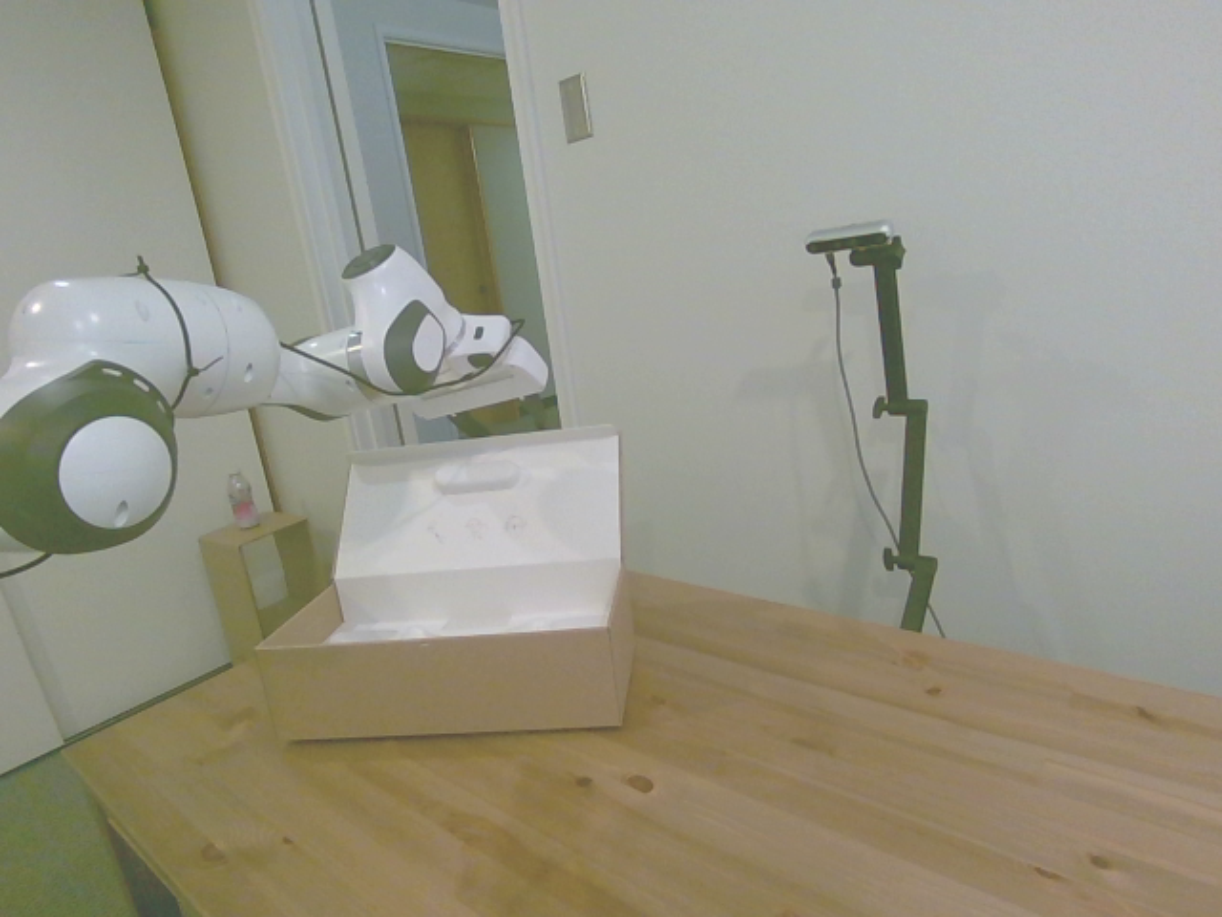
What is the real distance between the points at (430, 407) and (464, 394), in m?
0.060
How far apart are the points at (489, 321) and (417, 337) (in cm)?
14.4
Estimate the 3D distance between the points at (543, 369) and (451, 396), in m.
0.132
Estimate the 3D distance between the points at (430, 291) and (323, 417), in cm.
18.8
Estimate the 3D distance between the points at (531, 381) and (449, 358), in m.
0.108
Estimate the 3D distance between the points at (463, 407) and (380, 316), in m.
0.229
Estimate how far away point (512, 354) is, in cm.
92.4
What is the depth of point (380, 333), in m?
0.792
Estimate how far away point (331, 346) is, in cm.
81.8
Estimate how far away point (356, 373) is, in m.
0.801
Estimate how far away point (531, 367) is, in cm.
93.6
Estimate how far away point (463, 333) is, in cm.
90.8
